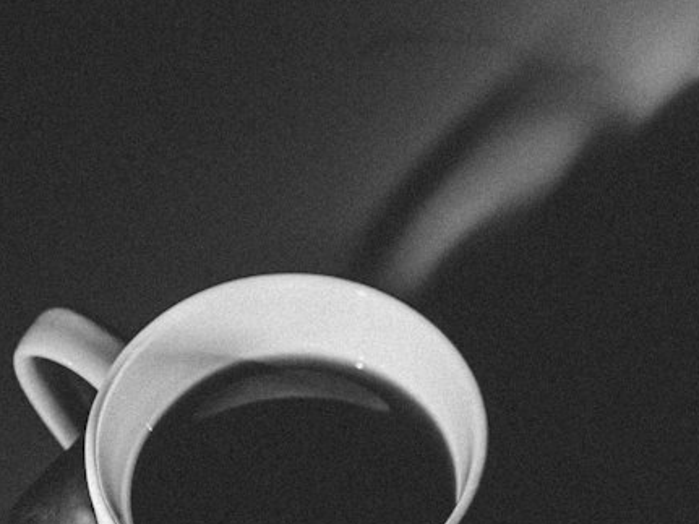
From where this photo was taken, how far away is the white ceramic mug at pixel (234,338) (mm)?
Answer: Somewhere near 428 millimeters.
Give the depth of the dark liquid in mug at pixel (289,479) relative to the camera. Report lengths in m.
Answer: Somewhere near 0.435 meters.
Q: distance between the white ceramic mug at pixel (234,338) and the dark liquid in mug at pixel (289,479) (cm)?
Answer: Best guess: 3.5 centimeters.
